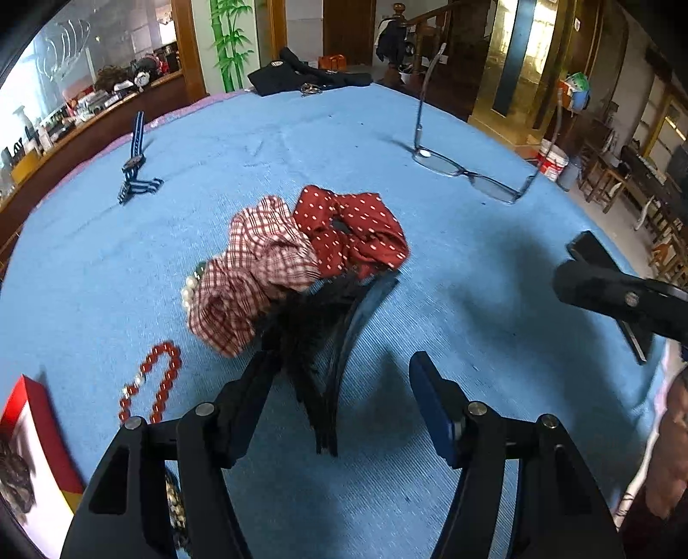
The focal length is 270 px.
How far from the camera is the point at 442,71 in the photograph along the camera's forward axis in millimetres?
1991

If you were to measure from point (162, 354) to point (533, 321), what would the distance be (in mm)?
268

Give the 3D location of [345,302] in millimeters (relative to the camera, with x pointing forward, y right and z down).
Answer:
(147, 2, 8)

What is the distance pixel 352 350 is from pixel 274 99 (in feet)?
1.588

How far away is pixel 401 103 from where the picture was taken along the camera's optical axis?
1.264 feet

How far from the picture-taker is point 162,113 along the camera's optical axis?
473mm

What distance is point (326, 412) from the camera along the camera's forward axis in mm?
128

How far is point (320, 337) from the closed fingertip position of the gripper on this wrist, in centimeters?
2.0

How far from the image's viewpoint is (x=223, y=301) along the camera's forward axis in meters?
0.129

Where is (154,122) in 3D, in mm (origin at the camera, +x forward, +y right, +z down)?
(374, -402, -353)

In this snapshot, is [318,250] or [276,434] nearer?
[276,434]

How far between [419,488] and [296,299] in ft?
0.414

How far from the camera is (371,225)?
0.518 ft

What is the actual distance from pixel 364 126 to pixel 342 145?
72mm

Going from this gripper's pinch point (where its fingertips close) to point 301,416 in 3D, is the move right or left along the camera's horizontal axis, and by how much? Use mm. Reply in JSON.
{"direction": "left", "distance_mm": 22}

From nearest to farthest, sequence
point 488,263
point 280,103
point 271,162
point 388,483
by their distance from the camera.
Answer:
point 388,483 < point 488,263 < point 271,162 < point 280,103

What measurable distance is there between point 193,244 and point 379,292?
0.157 metres

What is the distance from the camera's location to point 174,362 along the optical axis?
0.467ft

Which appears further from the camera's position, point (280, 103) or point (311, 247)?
point (280, 103)

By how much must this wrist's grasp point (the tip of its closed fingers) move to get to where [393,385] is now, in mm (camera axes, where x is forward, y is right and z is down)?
(10, 30, 20)

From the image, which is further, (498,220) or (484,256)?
(498,220)

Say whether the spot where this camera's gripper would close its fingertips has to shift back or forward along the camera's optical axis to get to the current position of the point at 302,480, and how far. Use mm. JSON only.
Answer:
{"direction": "back", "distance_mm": 19}

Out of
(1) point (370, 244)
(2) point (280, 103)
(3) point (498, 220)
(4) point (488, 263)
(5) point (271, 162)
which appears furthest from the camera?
(2) point (280, 103)

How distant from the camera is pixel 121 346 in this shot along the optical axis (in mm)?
144

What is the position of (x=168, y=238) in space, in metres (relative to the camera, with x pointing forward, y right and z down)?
(0.200, -0.158, -0.045)

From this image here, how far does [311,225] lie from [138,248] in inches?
6.98

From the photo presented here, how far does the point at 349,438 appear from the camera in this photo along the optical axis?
0.125m
